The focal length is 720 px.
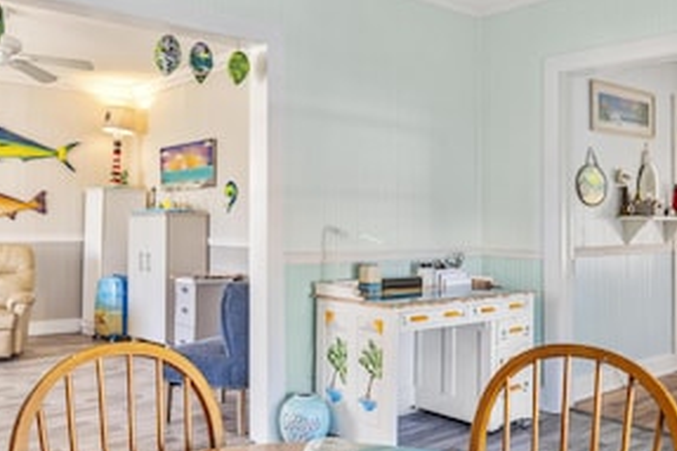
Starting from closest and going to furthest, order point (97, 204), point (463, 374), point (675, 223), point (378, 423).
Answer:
point (378, 423) < point (463, 374) < point (675, 223) < point (97, 204)

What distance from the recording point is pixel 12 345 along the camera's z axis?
6.41 m

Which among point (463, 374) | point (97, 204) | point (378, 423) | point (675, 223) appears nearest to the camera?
point (378, 423)

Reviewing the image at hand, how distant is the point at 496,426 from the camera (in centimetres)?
411

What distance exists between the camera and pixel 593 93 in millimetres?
5038

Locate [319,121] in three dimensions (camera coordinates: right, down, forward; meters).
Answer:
(-0.11, -0.60, 4.19)

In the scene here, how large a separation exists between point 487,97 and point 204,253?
315cm

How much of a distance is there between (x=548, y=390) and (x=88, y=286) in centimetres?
520

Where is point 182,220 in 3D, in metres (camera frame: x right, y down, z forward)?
(-1.42, -0.04, 6.68)

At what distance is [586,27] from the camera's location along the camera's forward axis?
4.46 m

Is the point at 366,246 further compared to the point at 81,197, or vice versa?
the point at 81,197

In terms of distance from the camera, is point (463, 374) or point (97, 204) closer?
point (463, 374)

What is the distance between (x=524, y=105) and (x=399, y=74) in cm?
89

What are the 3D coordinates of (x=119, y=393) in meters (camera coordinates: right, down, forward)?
(-1.57, 1.21, 5.23)

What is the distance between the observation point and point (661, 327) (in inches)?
225

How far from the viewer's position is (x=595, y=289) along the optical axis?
16.7 feet

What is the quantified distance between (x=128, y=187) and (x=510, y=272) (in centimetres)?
462

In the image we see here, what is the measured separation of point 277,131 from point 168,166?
153 inches

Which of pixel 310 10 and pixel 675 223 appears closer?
pixel 310 10

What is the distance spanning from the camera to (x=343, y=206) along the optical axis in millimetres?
4311

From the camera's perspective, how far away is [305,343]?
412 centimetres

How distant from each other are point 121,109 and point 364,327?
17.5 ft

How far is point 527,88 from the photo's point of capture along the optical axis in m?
4.80
